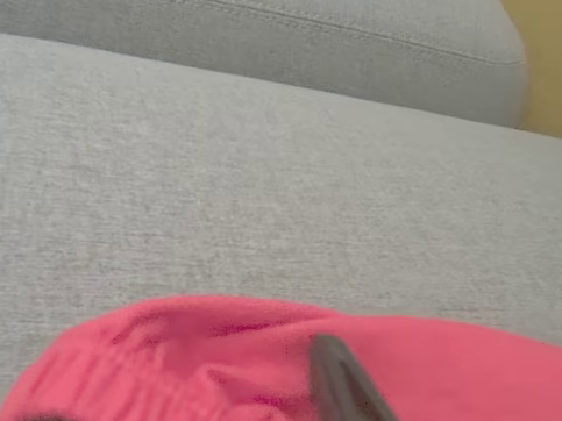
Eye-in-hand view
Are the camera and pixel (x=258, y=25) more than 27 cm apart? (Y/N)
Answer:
Y.
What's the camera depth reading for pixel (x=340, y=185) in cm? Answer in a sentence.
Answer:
In this image, the depth of pixel (x=340, y=185) is roughly 23.7 cm.
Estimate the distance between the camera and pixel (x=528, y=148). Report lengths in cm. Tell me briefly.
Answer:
Judging by eye, pixel (x=528, y=148) is 34.4 cm from the camera.
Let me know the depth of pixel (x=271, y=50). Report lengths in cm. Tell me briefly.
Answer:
Judging by eye, pixel (x=271, y=50) is 43.5 cm from the camera.
